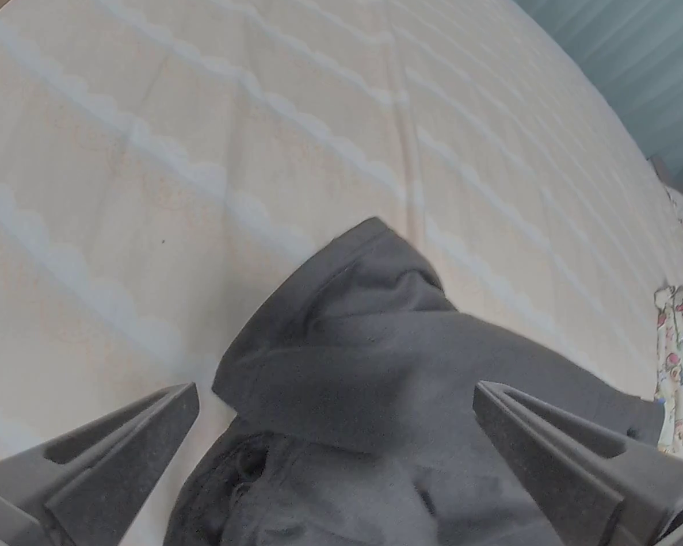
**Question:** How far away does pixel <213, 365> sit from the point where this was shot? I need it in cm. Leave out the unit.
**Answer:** 12.3

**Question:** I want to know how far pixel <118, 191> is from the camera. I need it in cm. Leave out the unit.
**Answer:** 12.1

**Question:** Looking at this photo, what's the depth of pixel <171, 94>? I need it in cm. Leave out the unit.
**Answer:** 14.6

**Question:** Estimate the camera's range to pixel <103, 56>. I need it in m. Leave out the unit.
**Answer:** 0.129

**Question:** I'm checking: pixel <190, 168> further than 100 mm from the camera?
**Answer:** yes

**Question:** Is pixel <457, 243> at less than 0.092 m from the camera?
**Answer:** no

